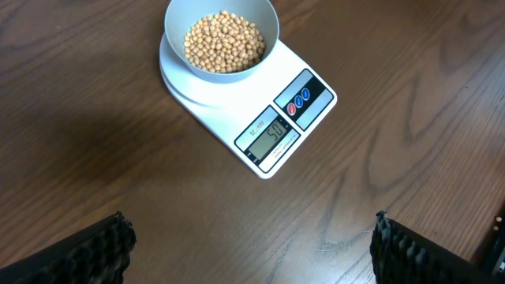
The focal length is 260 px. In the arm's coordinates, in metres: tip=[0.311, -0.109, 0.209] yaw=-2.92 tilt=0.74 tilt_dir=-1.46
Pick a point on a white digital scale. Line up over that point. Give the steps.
White digital scale: pixel (262, 111)
Spot straight below the gripper: (233, 221)
Offset right in the image ≈ 0.031 m
Offset up in the image ≈ 0.129 m
Image right, in the arm's axes = (cos(yaw), sin(yaw)) = (cos(-2.92), sin(-2.92)) = (-0.976, -0.220)
Image up, in the arm's axes = (-sin(yaw), cos(yaw)) = (0.220, -0.976)
Move = offset right * image right + offset up * image up = 0.031 * (-0.976, -0.220) + 0.129 * (0.220, -0.976) = (-0.002, -0.133) m
Goal = tip + move = (0.311, -0.109) + (-0.002, -0.133) = (0.309, -0.242) m
Distance to move = sqrt((-0.002)^2 + (-0.133)^2) = 0.133 m
Lined up to begin with (within 0.02 m)? 0.133 >= 0.02, so no
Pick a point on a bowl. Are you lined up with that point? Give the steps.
Bowl: pixel (181, 22)
Spot straight below the gripper: (233, 221)
Offset right in the image ≈ -0.067 m
Offset up in the image ≈ 0.215 m
Image right, in the arm's axes = (cos(yaw), sin(yaw)) = (cos(-2.92), sin(-2.92)) = (-0.976, -0.220)
Image up, in the arm's axes = (-sin(yaw), cos(yaw)) = (0.220, -0.976)
Move = offset right * image right + offset up * image up = -0.067 * (-0.976, -0.220) + 0.215 * (0.220, -0.976) = (0.113, -0.195) m
Goal = tip + move = (0.311, -0.109) + (0.113, -0.195) = (0.424, -0.304) m
Distance to move = sqrt(0.113^2 + (-0.195)^2) = 0.225 m
Lined up (within 0.02 m)? 0.225 >= 0.02, so no
